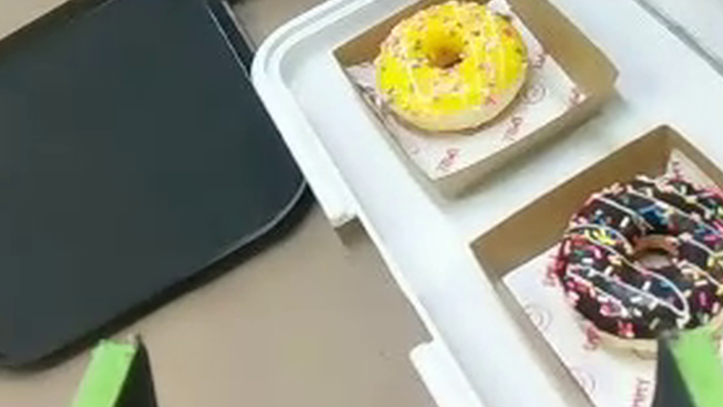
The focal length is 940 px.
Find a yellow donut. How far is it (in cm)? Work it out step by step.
Pixel: (455, 61)
Endpoints: (377, 66), (525, 66)
Apparent size = 525 − 377 = 148 px
Real size ≈ 9.2 cm
Distance from the camera = focal length × real size ÷ apparent size = 940 × 9.2 ÷ 148 = 58.4 cm
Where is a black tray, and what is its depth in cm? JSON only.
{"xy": [113, 163], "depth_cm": 64.9}
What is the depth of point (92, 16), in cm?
78.3
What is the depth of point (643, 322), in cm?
41.0
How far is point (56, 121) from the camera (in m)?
0.701
